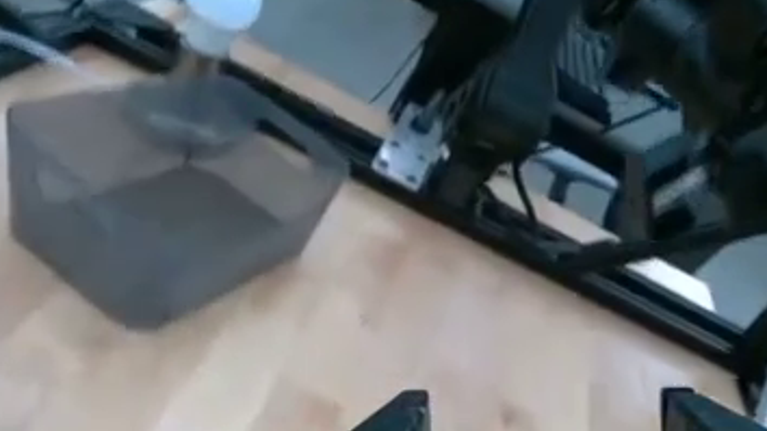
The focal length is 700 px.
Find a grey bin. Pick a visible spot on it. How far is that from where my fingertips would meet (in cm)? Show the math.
Where the fingertips would meet: at (542, 413), depth ≈ 11.0 cm
Grey bin: at (165, 200), depth ≈ 52.4 cm
Forward = object depth - fingertip depth = 52.4 - 11.0 = 41.4 cm
Right of the fingertips ≈ -24.4 cm
Down from the fingertips ≈ -8.7 cm
Distance = sqrt(forward^2 + right^2 + down^2) = sqrt(41.4^2 + (-24.4)^2 + (-8.7)^2) = 48.8 cm
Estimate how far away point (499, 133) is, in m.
0.65
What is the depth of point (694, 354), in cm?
74.4
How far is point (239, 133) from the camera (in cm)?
57.0
